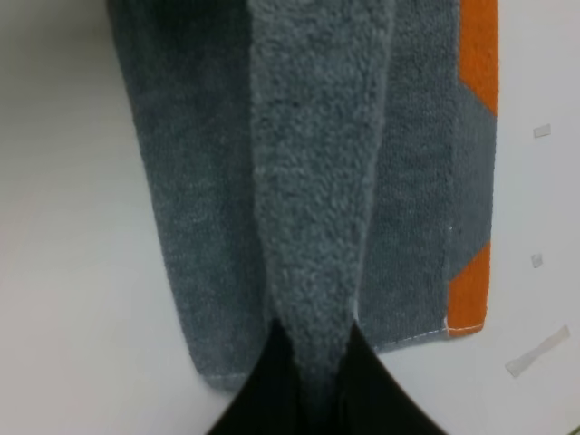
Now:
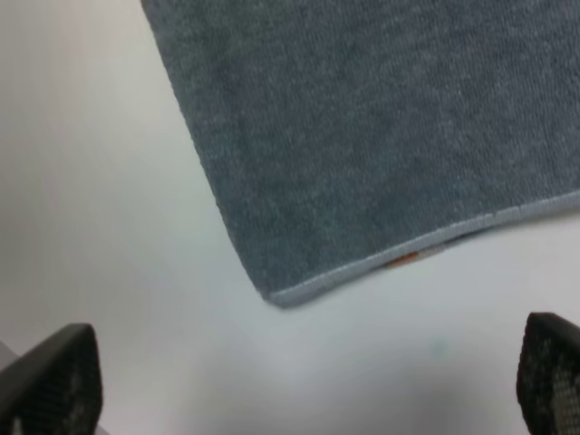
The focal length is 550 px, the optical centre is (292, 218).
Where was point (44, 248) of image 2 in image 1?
out of view
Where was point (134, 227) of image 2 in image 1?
[41, 282]
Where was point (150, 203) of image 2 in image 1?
[65, 259]
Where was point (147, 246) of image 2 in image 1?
[50, 304]
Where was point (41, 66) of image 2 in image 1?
out of view
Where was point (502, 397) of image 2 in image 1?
out of view
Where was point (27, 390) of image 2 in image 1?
on the gripper
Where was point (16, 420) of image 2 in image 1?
on the gripper
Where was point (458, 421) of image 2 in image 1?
out of view
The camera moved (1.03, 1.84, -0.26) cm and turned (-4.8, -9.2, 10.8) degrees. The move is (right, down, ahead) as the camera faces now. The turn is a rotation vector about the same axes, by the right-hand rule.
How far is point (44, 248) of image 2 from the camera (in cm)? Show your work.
In image 1: out of view, so can't triangulate
Estimated depth: about 26.1 cm
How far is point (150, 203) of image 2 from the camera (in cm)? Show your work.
In image 1: (65, 259)
Lens distortion: small
With the camera's turn undone = (65, 259) rotated by (4.8, 9.2, -10.8) degrees = (170, 244)
Parallax in y = 244 - 203 = 41 px
Pixels from centre = 244 - 218 = 26 px
Depth = (focal length * move down - pixels from centre * move ahead) / parallax = (550 * 1.84 - 26 * (-0.26)) / 41 = (1012 - (-6.76)) / 41 = 1018.76 / 41 = 24.8 cm
